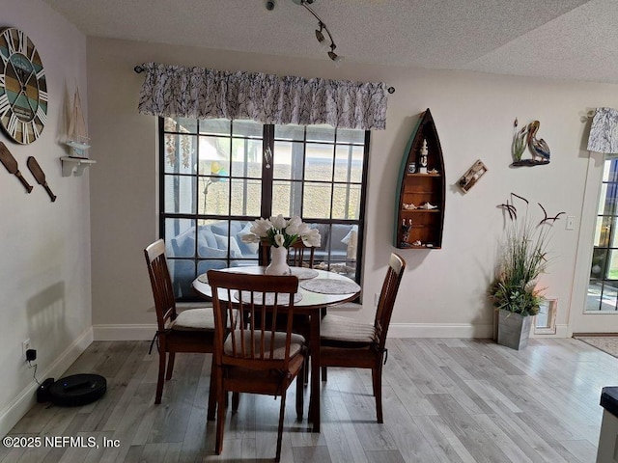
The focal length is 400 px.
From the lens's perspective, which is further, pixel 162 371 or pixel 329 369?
pixel 329 369

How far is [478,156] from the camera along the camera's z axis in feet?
11.5

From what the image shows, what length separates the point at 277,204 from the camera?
3428mm

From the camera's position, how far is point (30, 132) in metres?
2.20

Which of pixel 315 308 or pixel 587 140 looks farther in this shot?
pixel 587 140

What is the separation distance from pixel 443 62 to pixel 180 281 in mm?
2842

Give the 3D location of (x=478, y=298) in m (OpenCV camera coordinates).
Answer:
(1.58, 0.62, 3.70)

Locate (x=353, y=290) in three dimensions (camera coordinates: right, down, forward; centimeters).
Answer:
(27, 35, 237)

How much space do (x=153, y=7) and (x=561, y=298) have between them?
13.7 feet

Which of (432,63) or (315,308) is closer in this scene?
(315,308)

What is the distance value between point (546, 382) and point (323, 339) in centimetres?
183

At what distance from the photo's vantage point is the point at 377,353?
2240 mm

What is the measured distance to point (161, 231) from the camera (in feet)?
10.9

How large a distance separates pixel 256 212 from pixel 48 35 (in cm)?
183

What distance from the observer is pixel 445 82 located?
11.2 feet

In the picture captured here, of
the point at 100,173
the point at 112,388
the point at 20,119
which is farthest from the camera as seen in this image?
the point at 100,173

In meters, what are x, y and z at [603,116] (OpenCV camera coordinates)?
(2.64, -1.04, 3.57)

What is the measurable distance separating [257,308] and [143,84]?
1.98m

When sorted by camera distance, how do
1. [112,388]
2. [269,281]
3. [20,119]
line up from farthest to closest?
[112,388]
[20,119]
[269,281]

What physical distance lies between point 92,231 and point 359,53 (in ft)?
8.31

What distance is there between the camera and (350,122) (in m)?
3.23

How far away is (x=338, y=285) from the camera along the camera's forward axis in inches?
96.4

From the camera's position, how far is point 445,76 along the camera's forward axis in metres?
3.40
